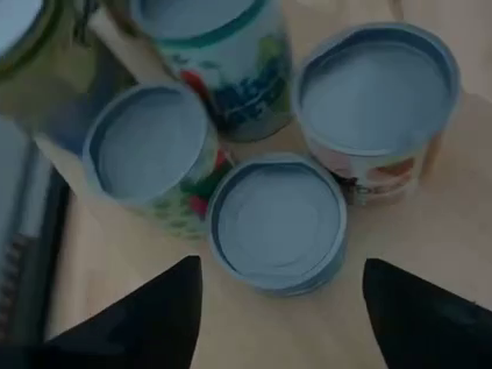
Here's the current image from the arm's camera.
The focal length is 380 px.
**Question:** What's the distance from my viewpoint to the silvery-topped can at (277,225)? Tell me briefly.
**Answer:** It's roughly 168 millimeters from the lens.

**Question:** What width must the gripper clear to close on the silvery-topped can at (277,225)? Tell me briefly.
**Answer:** Approximately 62 millimeters.

